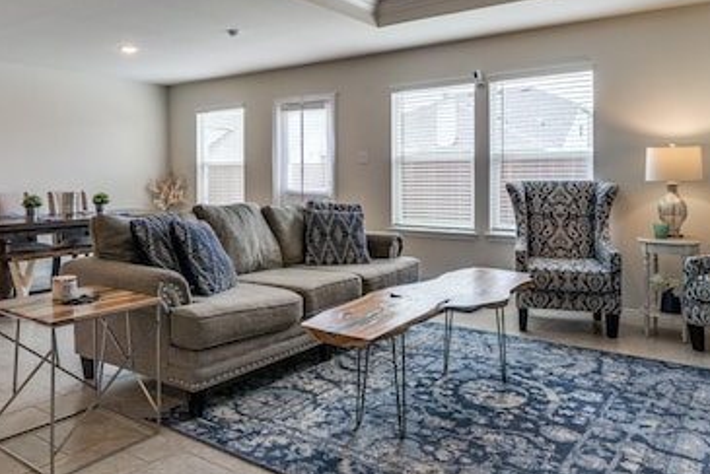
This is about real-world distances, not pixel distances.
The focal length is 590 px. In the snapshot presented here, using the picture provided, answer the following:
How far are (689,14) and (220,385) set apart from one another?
4.22m

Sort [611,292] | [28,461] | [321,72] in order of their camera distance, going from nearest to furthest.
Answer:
[28,461]
[611,292]
[321,72]

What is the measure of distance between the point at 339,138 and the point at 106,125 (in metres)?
3.04

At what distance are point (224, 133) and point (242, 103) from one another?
496mm

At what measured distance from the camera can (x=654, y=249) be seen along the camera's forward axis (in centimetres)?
441

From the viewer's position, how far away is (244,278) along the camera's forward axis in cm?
373

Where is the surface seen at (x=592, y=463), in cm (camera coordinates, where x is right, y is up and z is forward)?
(90, -86, 249)

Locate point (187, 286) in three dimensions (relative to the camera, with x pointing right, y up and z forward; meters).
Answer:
(-0.83, -0.24, 2.90)

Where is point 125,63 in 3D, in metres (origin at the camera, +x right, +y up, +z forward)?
(-2.53, 1.92, 6.17)

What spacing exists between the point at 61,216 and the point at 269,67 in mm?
2760

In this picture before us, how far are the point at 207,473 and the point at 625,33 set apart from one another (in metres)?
4.39

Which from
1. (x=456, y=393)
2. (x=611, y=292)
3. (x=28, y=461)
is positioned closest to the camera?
(x=28, y=461)

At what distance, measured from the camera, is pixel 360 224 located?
452 centimetres

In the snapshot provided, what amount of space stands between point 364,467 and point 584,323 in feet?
9.47

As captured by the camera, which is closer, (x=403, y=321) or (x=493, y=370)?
(x=403, y=321)

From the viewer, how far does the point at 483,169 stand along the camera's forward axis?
18.0 feet

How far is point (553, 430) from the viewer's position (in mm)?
2775

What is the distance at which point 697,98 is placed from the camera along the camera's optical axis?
14.9ft

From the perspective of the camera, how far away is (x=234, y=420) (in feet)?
9.14

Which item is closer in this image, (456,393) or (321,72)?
(456,393)

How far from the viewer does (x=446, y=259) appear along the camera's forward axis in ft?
18.9

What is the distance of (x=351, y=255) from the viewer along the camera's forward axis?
4373 millimetres

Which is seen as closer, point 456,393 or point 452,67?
point 456,393
